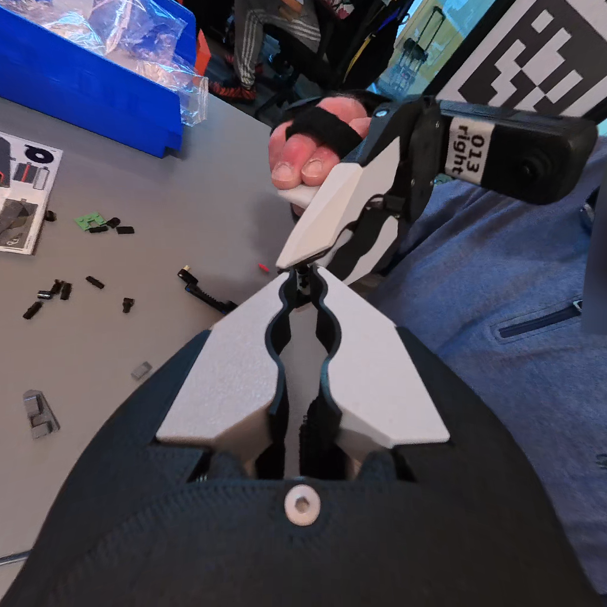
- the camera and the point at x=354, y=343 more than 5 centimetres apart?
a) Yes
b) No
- a
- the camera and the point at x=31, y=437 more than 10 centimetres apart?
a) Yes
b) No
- a
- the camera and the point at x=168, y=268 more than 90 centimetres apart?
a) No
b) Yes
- a
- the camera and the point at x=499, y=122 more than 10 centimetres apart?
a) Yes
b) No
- a
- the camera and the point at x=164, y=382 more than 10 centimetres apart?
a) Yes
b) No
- b
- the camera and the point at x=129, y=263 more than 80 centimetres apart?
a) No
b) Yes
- a
